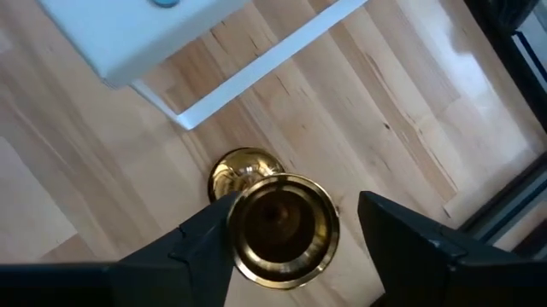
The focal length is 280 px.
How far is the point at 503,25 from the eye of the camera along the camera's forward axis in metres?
0.27

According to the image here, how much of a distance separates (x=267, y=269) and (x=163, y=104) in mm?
183

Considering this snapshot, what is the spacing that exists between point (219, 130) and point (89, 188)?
11.1cm

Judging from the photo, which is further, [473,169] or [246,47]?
[473,169]

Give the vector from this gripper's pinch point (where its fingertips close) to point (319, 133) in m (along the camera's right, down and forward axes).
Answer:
(0.025, -0.036, 0.138)

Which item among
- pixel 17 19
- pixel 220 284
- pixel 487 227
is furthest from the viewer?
pixel 487 227

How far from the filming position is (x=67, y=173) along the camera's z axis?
0.699 feet

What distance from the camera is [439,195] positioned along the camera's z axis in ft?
0.87

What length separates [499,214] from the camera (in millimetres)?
260

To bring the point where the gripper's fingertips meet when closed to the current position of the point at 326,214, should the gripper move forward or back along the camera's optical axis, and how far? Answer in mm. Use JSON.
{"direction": "back", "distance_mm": 18}

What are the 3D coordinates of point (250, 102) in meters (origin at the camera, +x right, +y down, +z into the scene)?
(-0.024, -0.044, 0.238)

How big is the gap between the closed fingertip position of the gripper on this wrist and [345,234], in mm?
157

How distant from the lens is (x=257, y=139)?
23.8 centimetres

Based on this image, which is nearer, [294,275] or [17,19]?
[294,275]

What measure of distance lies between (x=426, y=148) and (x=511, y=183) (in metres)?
0.10

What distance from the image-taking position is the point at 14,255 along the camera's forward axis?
205 mm

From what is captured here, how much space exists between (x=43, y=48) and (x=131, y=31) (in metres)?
0.20

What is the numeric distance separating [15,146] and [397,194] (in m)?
0.32

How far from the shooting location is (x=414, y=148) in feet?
0.86

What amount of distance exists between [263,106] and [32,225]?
20.2 cm

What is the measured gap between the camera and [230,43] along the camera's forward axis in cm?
23.6

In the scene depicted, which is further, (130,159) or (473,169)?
(473,169)

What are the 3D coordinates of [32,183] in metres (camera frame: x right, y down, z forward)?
(-0.188, 0.023, 0.209)

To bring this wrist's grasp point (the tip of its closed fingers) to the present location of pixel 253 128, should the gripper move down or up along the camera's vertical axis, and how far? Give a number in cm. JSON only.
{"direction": "up", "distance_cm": 4.0}

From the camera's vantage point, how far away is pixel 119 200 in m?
0.22

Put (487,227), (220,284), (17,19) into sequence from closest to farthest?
(220,284) < (17,19) < (487,227)

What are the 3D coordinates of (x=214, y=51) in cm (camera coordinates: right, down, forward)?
(-5.5, -8.6, 23.3)
